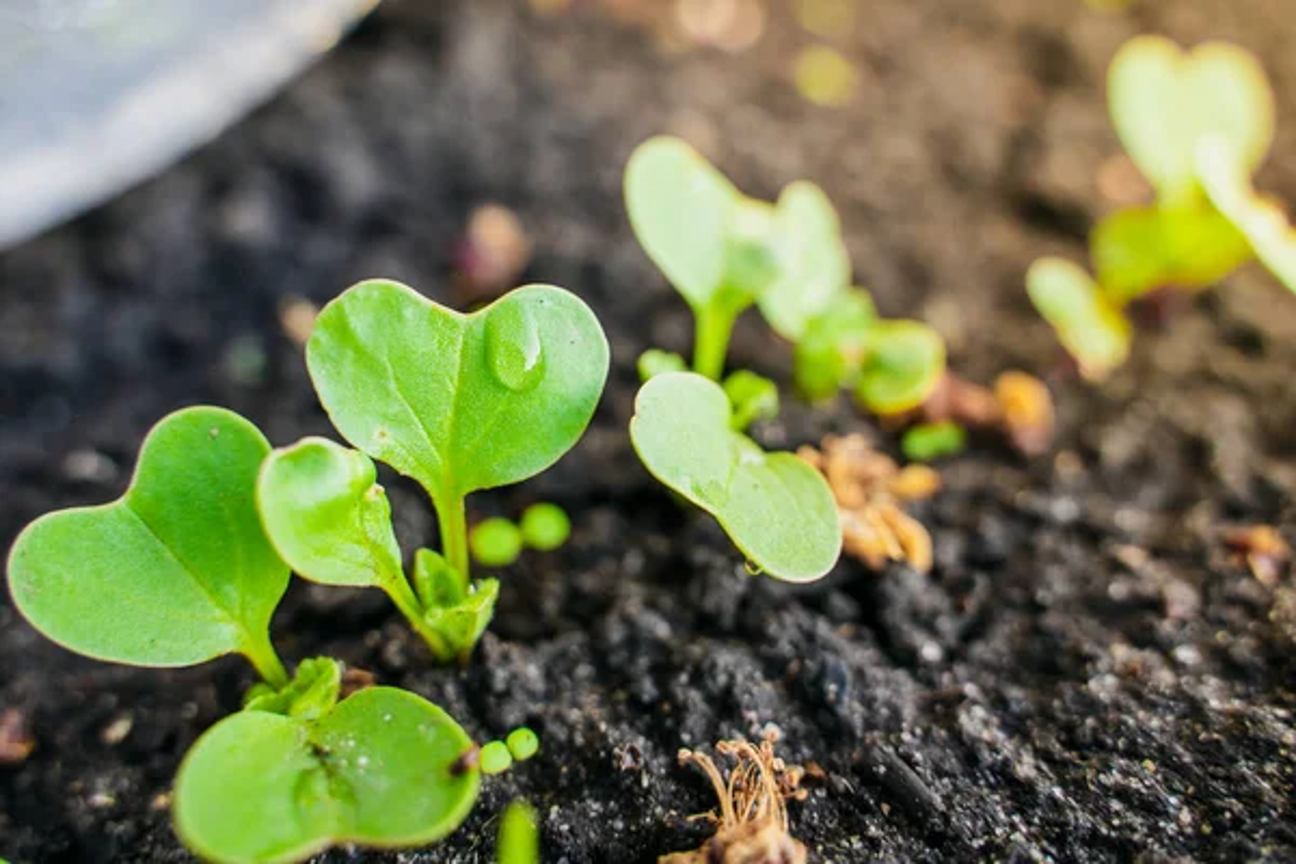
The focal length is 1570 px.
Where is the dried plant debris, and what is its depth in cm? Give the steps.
Location: (875, 502)
Edges: (830, 435), (925, 571)
Apparent span = sqrt((925 - 830)**2 + (571 - 435)**2) = 166 px
Real span ~ 1.3 cm
Distance = focal length * real span / apparent span = 1570 * 1.3 / 166 = 12.3 cm
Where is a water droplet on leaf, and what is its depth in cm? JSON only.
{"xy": [515, 346], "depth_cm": 9.6}
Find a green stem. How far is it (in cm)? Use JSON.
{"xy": [454, 534], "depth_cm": 10.4}
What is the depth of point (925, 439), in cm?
13.0
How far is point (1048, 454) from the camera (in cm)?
13.1
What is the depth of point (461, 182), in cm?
15.2
